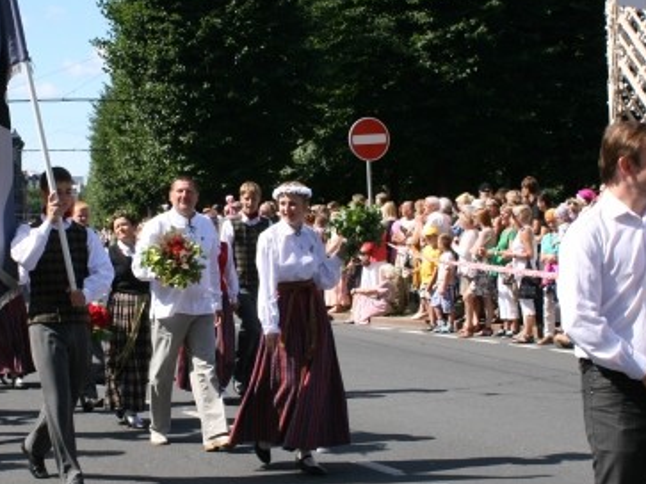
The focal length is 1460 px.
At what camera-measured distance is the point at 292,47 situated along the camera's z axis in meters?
37.8

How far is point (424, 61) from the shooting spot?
37826 millimetres

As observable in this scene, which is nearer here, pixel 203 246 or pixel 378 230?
pixel 203 246

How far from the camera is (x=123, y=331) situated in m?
12.5

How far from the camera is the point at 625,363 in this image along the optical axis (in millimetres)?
5233

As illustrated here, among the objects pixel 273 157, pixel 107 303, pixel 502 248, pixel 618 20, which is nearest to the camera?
pixel 107 303

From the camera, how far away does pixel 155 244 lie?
34.9 feet

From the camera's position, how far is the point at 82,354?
929 centimetres

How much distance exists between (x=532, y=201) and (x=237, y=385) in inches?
349

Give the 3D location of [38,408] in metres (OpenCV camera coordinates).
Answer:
(-2.62, 1.54, 13.39)

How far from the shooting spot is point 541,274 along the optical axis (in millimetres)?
18894

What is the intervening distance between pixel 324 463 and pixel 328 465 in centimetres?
10

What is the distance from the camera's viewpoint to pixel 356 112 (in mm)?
39652

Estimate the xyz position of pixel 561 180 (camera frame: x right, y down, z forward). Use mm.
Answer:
(6541, -1696, 40993)

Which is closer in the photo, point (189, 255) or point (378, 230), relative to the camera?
point (189, 255)

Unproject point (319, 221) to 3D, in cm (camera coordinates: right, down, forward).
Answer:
(-5, -28, 1983)

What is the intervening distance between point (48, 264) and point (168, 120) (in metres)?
28.9

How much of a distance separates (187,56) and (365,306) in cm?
1726

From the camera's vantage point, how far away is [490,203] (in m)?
21.6

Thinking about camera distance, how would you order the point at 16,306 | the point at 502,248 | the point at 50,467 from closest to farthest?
the point at 50,467
the point at 16,306
the point at 502,248

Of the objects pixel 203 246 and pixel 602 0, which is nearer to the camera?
pixel 203 246

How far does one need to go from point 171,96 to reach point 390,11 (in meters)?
6.18

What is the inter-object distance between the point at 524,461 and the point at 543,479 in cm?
72
